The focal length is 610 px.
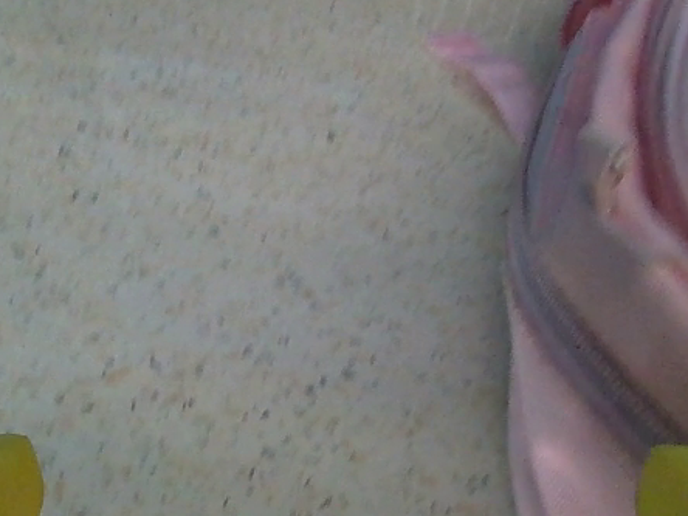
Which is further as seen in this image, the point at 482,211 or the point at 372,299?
the point at 482,211

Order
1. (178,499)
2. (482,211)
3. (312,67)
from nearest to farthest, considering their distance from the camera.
(178,499) < (482,211) < (312,67)

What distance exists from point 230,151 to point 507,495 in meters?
0.16

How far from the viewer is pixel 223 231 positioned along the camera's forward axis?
20.7 cm

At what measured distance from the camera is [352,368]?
0.586ft

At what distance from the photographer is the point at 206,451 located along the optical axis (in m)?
0.16

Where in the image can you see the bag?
(677, 194)

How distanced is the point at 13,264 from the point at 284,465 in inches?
4.27

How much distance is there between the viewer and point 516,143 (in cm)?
25.9

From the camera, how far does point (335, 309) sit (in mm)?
192

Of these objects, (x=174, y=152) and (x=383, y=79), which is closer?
(x=174, y=152)

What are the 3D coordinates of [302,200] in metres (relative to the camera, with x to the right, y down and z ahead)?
(-0.015, -0.021, 0.222)

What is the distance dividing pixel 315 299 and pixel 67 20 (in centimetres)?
19.8

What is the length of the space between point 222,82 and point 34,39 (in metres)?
0.09

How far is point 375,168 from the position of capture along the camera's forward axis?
238 millimetres

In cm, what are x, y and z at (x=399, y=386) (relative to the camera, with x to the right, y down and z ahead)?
(1.6, 3.7, 17.6)

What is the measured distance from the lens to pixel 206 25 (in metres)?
0.29

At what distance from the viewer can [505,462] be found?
0.542 ft
